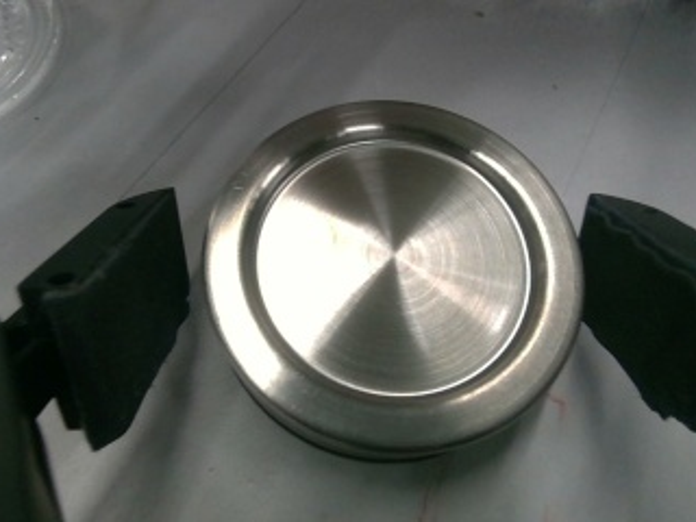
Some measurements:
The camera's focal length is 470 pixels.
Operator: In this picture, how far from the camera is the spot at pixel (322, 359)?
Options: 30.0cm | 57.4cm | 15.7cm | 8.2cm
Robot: 8.2cm
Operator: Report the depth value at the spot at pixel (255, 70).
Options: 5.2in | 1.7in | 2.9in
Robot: 5.2in
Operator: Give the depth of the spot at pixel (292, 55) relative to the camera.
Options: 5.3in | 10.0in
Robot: 5.3in
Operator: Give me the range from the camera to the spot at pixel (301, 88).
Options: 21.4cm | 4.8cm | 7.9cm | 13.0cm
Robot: 13.0cm
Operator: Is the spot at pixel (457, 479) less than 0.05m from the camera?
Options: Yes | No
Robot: No
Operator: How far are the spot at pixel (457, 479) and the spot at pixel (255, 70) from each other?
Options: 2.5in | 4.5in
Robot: 4.5in
